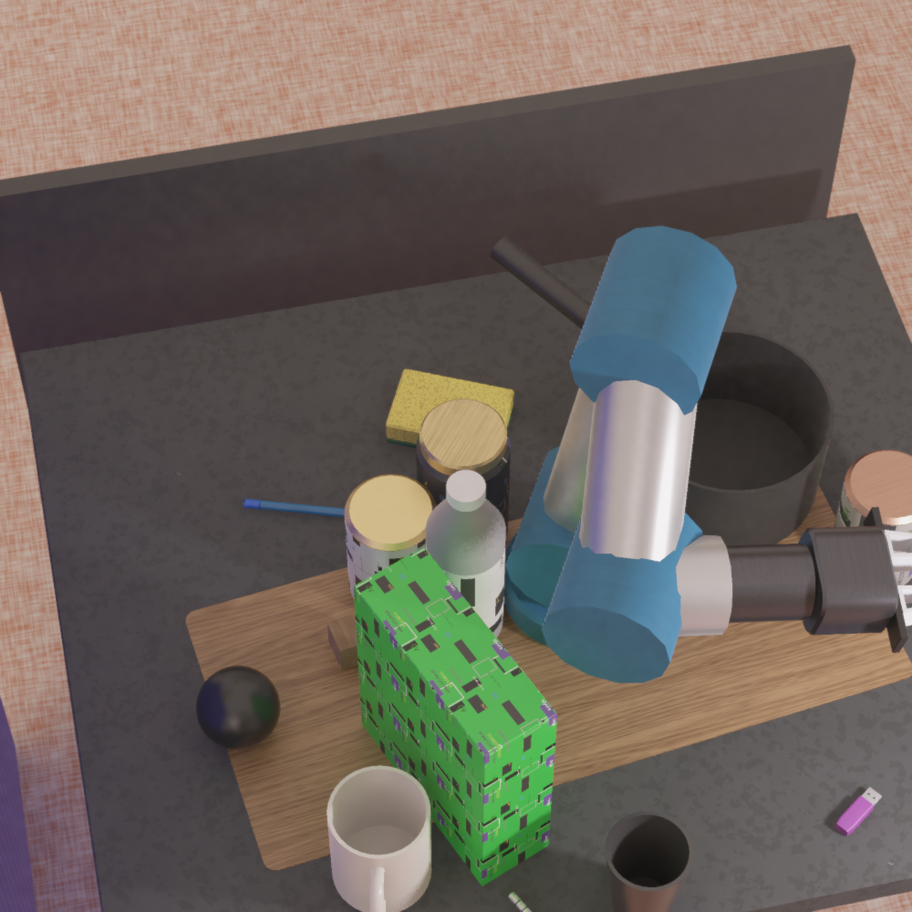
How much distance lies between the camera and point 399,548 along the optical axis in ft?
6.398

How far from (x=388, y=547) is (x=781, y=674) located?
1.115 feet

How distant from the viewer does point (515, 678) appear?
1.765m

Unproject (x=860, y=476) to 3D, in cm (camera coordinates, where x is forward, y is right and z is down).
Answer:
(198.7, 32.6, 1.7)

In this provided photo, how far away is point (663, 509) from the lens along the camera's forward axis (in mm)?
1737

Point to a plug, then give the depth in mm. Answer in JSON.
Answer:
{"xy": [857, 812], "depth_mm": 1924}

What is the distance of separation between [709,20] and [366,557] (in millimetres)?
1672

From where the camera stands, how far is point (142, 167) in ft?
7.153

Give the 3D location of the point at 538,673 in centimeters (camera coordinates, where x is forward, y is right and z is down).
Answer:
(200.7, 6.7, 17.7)

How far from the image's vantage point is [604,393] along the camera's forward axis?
1.737 meters

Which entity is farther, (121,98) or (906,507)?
(121,98)

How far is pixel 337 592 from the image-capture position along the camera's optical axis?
2.053 meters

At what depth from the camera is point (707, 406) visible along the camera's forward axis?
2161mm

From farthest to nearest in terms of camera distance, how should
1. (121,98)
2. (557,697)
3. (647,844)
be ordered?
(121,98), (557,697), (647,844)

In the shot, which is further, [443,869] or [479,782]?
[443,869]

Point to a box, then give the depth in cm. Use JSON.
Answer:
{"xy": [455, 714], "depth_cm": 174.8}

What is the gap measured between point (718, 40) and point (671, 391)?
1.787 meters

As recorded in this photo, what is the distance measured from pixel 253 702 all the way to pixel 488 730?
25.6cm

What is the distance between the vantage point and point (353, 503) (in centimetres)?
197.1
